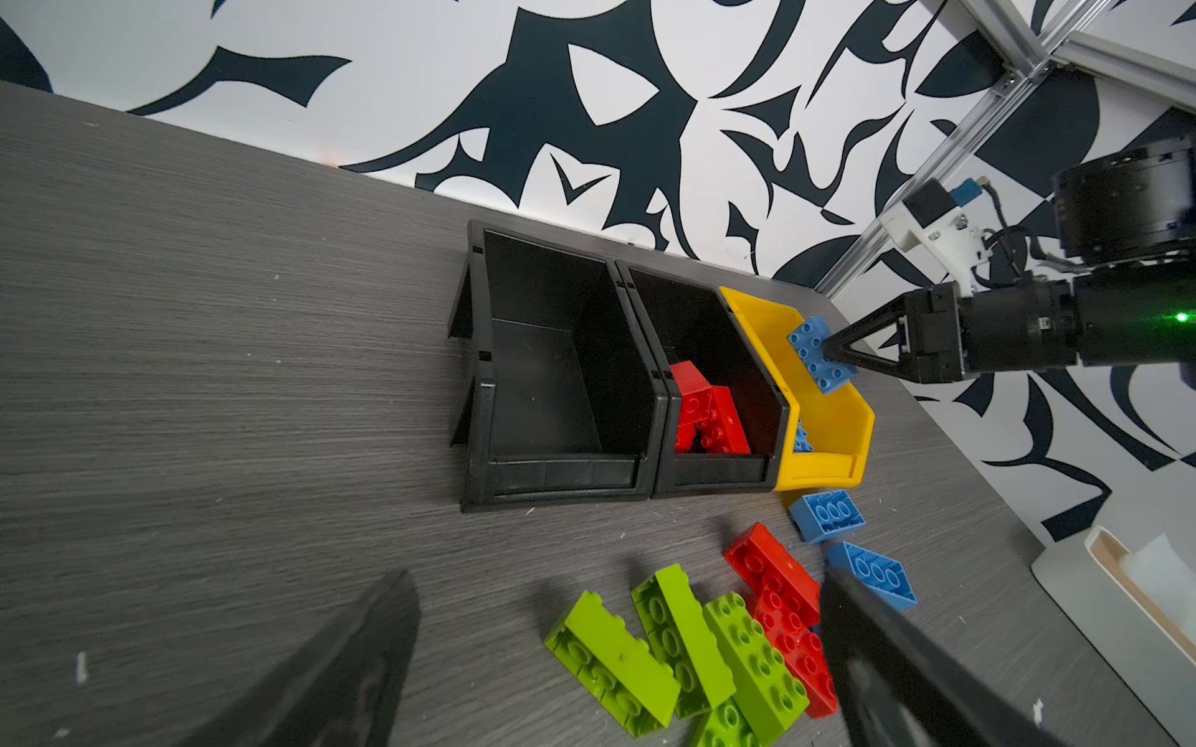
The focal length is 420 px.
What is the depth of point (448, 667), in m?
0.199
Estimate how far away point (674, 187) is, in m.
0.599
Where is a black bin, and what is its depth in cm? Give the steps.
Position in the image: (567, 398)
Endpoints: (554, 248), (563, 502)
Apparent span = √((563 - 554)² + (502 - 248)²) = 254 px
Actual span ≈ 19.2 cm
Depth = focal length × actual span / apparent span = 420 × 19.2 / 254 = 31.7 cm
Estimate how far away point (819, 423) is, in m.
0.427
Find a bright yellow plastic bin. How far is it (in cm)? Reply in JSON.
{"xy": [836, 416], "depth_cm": 41.2}
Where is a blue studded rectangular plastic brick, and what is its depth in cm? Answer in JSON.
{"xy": [882, 574], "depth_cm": 33.2}
